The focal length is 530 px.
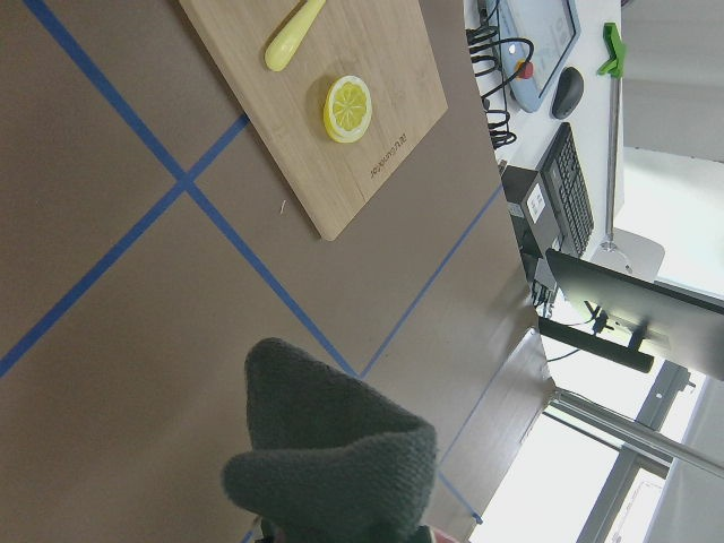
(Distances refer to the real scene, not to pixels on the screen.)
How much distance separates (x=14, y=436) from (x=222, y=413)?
0.655 ft

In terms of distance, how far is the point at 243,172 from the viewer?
0.492 m

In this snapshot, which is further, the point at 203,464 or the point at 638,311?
the point at 638,311

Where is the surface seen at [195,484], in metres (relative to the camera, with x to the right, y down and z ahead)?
(-0.181, 0.228, 0.570)

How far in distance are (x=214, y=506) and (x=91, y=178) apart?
39.9cm

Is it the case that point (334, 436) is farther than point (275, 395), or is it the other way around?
point (275, 395)

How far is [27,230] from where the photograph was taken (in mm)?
373

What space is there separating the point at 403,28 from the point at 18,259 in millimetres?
430

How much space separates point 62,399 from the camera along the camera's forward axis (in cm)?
43.0

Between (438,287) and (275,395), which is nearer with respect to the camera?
(275,395)

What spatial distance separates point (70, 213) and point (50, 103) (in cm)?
7.8

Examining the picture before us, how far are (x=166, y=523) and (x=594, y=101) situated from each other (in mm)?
1257

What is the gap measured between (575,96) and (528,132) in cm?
15.7

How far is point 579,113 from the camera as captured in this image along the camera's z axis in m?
1.238

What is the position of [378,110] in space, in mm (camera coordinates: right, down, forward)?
(17, -180, 577)

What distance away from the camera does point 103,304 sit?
431 millimetres

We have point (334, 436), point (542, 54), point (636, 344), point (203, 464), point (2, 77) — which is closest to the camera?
point (334, 436)

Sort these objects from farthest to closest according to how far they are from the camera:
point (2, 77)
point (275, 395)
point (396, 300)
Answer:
point (396, 300)
point (2, 77)
point (275, 395)

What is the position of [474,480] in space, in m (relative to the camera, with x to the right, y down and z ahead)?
(0.260, 0.477, 1.220)

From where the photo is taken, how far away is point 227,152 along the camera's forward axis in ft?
1.552

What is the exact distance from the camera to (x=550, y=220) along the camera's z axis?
116.8 cm

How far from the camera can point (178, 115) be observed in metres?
0.427

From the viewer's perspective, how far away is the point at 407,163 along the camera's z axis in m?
0.665
